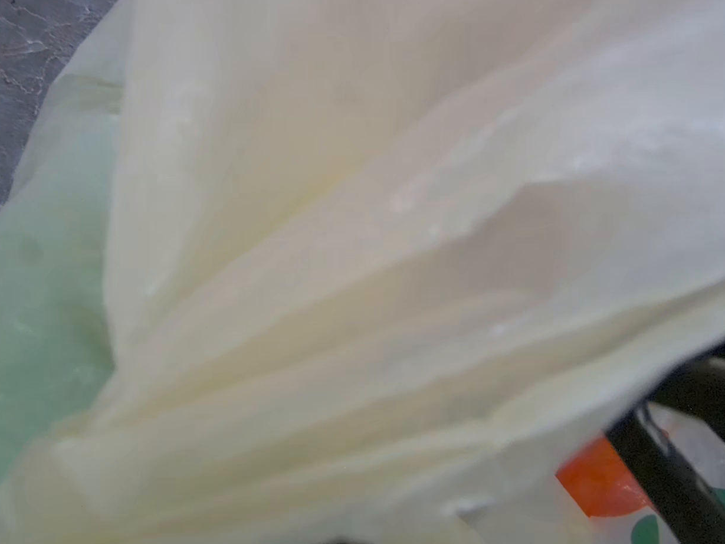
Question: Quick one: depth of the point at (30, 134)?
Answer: 0.127 meters

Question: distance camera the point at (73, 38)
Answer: 0.134 meters

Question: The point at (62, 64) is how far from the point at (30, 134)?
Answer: 0.029 meters

